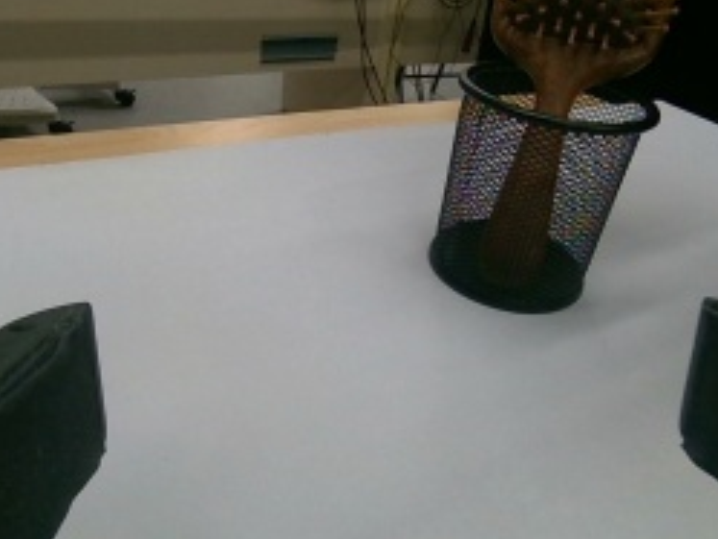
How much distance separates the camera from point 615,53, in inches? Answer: About 11.8 in from the camera.
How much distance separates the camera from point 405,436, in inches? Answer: About 9.1 in from the camera.
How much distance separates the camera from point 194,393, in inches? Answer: About 9.2 in from the camera.
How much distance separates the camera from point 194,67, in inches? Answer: About 56.4 in from the camera.
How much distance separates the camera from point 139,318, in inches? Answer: About 10.5 in from the camera.
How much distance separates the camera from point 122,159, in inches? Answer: About 15.5 in from the camera.
